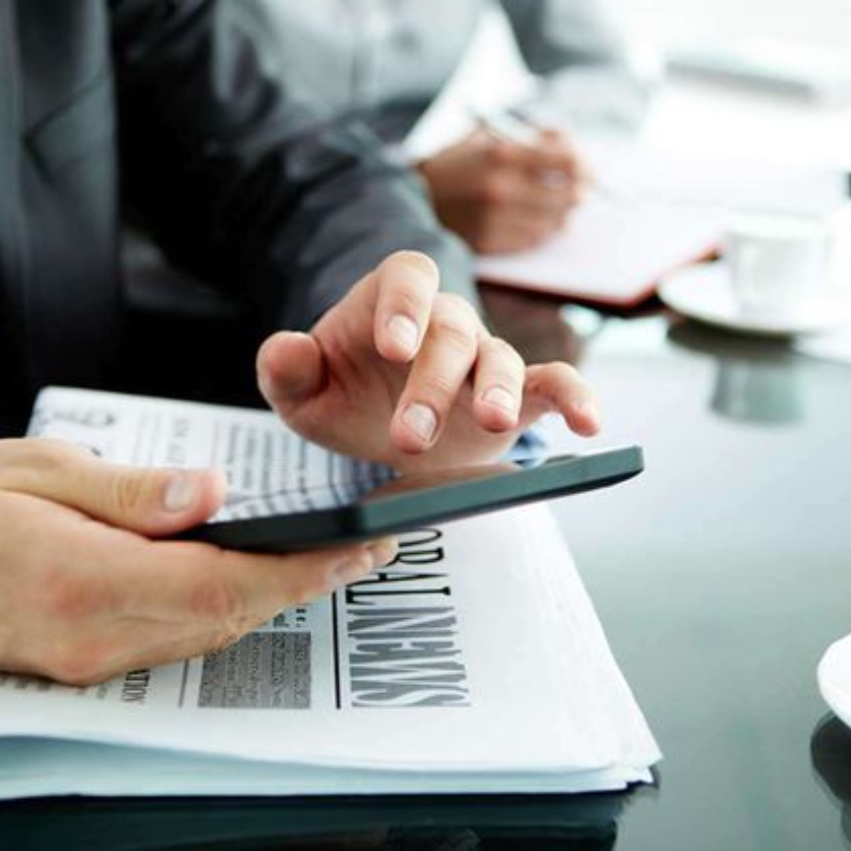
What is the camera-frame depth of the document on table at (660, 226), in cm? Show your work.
Edges: (475, 270), (847, 175)
Actual size across the line of sight ≈ 33.9 cm
Apparent size = √((847 - 475)² + (270 - 175)²) = 384 px
Focal length ≈ 1520 px
Distance = focal length × actual size / apparent size = 1520 × 33.9 / 384 = 134.2 cm
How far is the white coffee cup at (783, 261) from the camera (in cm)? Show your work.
Edges: (776, 214), (776, 321)
Actual size across the line of sight ≈ 8.0 cm
Apparent size = 321 - 214 = 107 px
Distance = focal length × actual size / apparent size = 1520 × 8.0 / 107 = 113.6 cm
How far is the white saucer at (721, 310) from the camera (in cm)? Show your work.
Edges: (662, 280), (835, 326)
Actual size across the line of sight ≈ 13.4 cm
Apparent size = √((835 - 662)² + (326 - 280)²) = 179 px
Distance = focal length × actual size / apparent size = 1520 × 13.4 / 179 = 113.8 cm
